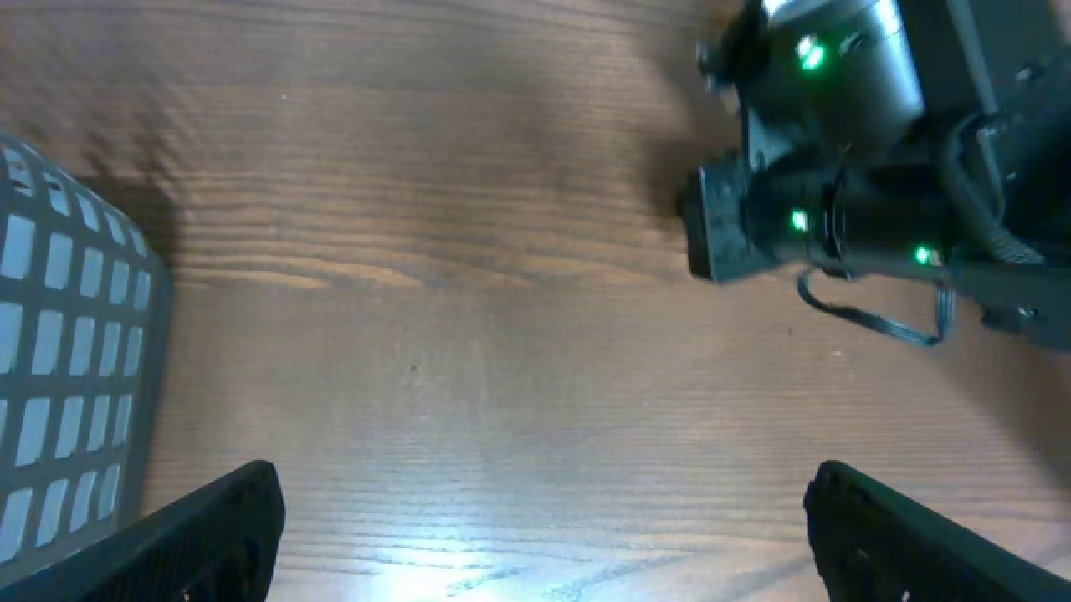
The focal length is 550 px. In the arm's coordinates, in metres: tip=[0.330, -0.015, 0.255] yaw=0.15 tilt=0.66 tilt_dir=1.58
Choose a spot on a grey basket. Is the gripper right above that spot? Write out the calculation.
Grey basket: pixel (84, 275)
Spot straight below the gripper: (493, 432)
Offset right in the picture: about -0.193 m
Offset up in the picture: about 0.073 m
Picture right, in the arm's axes = (cos(yaw), sin(yaw)) = (cos(0.15), sin(0.15)) = (0.989, 0.149)
Picture up, in the arm's axes = (-sin(yaw), cos(yaw)) = (-0.149, 0.989)
Move = offset right * picture right + offset up * picture up = -0.193 * (0.989, 0.149) + 0.073 * (-0.149, 0.989) = (-0.202, 0.043) m
Target = tip + move = (0.330, -0.015) + (-0.202, 0.043) = (0.128, 0.028) m
Distance to move = sqrt((-0.202)^2 + 0.043^2) = 0.207 m
Lined up (within 0.02 m)? 0.207 >= 0.02, so no
